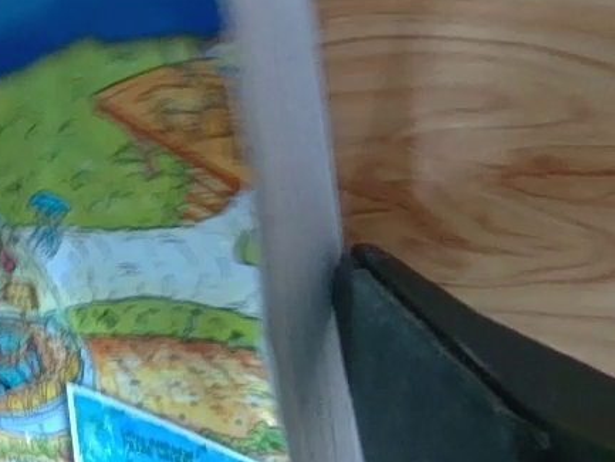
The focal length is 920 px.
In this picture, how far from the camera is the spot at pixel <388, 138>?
5.6 in

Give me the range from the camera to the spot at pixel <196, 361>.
5.6 in

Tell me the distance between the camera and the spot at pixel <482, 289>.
5.9 in

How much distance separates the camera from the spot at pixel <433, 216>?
5.8 in

